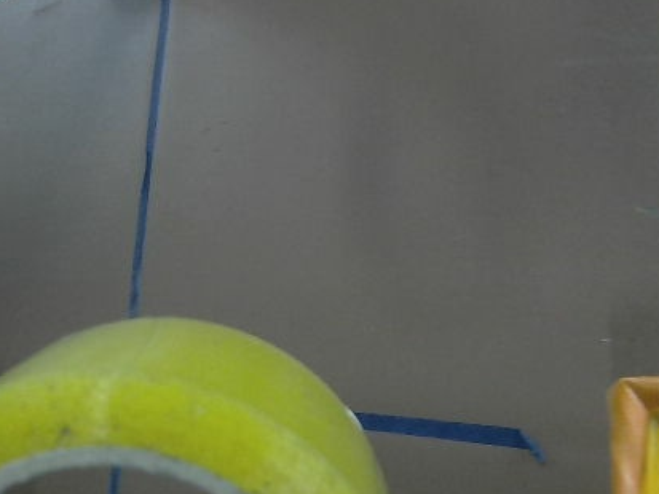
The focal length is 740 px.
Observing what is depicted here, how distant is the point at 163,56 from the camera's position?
60.9 cm

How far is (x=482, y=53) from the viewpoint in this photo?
1.452 feet

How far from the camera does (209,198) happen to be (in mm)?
551

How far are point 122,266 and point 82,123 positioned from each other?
15.4 centimetres

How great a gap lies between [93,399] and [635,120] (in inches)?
13.93

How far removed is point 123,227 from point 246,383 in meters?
0.51

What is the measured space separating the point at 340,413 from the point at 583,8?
0.35 m

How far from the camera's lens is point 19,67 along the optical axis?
0.73 meters

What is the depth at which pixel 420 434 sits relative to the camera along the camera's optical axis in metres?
0.43

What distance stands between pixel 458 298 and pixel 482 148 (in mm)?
89

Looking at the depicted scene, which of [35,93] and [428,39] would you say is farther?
[35,93]

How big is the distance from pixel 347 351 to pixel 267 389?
349 mm

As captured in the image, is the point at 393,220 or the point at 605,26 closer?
the point at 605,26

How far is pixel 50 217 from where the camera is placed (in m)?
0.66

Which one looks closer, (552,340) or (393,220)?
(552,340)

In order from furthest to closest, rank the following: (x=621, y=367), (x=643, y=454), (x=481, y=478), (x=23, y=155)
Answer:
1. (x=23, y=155)
2. (x=481, y=478)
3. (x=621, y=367)
4. (x=643, y=454)

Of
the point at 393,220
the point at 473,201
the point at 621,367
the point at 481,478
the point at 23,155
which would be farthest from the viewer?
the point at 23,155

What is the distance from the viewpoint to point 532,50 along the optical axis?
425 millimetres

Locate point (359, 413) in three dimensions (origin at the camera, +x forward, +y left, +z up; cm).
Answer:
(45.0, -1.8, -9.9)

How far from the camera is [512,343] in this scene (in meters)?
0.41

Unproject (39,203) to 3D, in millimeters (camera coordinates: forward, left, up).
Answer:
(671, 268, 40)

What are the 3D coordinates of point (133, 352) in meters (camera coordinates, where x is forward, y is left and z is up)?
(0.115, 0.030, -0.016)

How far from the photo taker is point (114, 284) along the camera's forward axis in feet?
1.95
